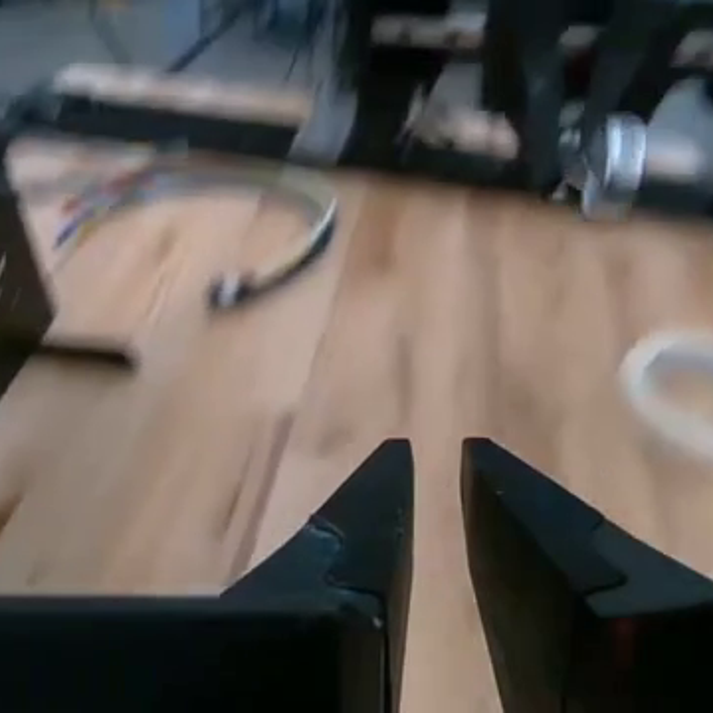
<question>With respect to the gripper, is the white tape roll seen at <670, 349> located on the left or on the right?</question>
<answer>right</answer>
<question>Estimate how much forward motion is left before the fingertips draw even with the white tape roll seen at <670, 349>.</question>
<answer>35.2 cm</answer>
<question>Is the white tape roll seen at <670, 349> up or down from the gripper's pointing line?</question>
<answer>down</answer>
